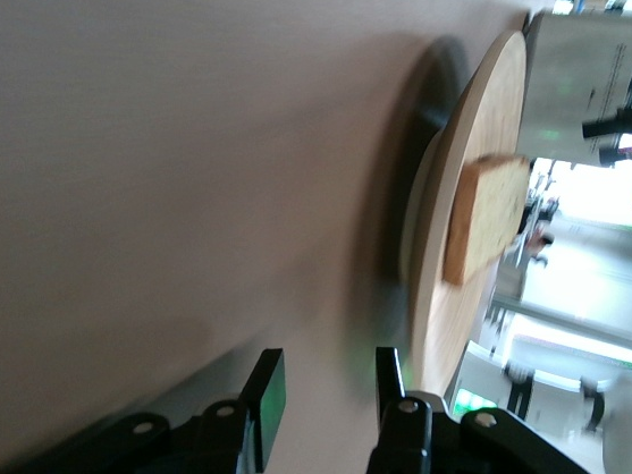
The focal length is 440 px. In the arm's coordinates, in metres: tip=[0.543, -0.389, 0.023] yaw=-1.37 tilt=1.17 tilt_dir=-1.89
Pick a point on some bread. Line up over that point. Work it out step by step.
Bread: at (489, 199)
Spot straight below the gripper: (266, 347)
Offset right in the picture ~ 0.198 m
Offset up in the picture ~ -0.029 m (measured in the arm's xy plane; from this camera angle, the point appears above the landing spot)
Picture right, in the arm's axes = (cos(yaw), sin(yaw)) = (cos(-1.37), sin(-1.37)) = (0.199, -0.980)
Picture up, in the arm's axes = (-sin(yaw), cos(yaw)) = (0.980, 0.199)
Move = offset right * picture right + offset up * picture up = 0.198 * (0.199, -0.980) + (-0.029) * (0.980, 0.199) = (0.011, -0.200) m
Target = tip + move = (0.543, -0.389) + (0.011, -0.200) = (0.554, -0.589) m
Distance to move = sqrt(0.011**2 + (-0.200)**2) = 0.200 m
Lined up already (within 0.02 m)? 0.200 >= 0.02, so no
